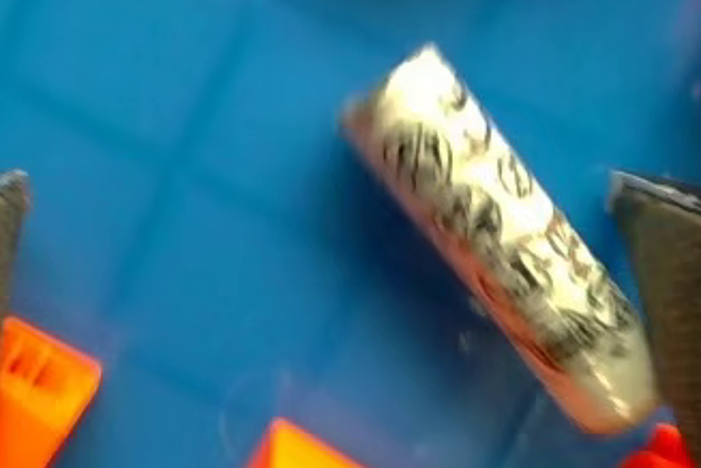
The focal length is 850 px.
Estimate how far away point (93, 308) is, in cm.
11.3
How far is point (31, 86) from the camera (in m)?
0.112
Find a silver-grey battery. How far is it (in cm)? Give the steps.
Location: (498, 241)
Opposite edges: (382, 80), (644, 420)
Apparent span = √((644 − 382)² + (420 − 80)²) = 429 px
Actual span ≈ 4.8 cm
Depth = focal length × actual span / apparent span = 850 × 4.8 / 429 = 9.5 cm
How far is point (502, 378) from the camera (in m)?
0.112
